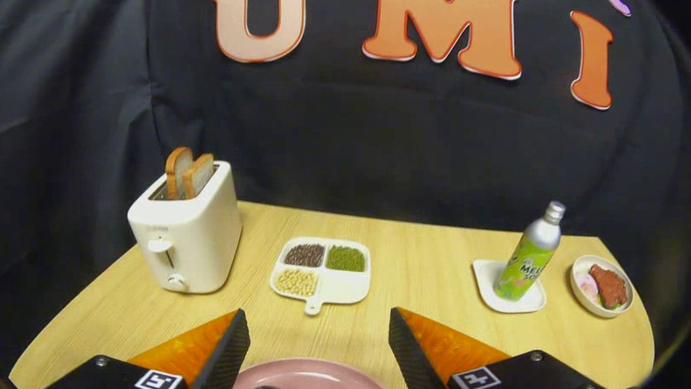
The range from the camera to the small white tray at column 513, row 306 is 37.0 cm.
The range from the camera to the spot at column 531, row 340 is 29.8 cm.
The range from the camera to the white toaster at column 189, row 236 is 32.3 cm.
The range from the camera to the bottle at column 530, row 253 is 34.1 cm.
